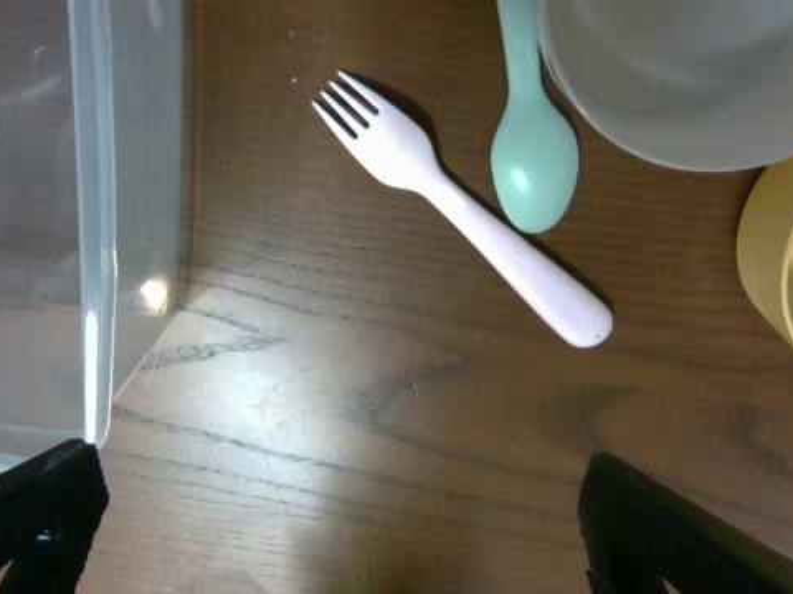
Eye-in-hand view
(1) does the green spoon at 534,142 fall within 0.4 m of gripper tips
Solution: yes
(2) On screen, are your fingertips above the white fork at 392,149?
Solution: No.
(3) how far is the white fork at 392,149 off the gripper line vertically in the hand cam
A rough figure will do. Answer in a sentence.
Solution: It's 0.04 m up.
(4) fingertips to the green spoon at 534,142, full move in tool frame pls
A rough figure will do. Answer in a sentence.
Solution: Using the gripper's own axes, the move from the fingertips to the green spoon at 534,142 is 0.08 m right, 0.04 m up and 0.14 m forward.
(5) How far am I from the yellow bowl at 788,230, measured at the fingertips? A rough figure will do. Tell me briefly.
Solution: 0.18 m.
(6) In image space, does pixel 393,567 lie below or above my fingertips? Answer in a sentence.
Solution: In the image, pixel 393,567 is below the fingertips.
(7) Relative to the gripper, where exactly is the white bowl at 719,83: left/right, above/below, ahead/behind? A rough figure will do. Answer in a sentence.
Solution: Move 0.14 m right, 0.06 m up and 0.15 m forward.
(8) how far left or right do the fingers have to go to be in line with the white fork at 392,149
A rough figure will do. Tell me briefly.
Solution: For the white fork at 392,149: 0.02 m right.
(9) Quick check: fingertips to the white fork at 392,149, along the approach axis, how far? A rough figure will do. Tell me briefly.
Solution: The white fork at 392,149: 0.14 m.
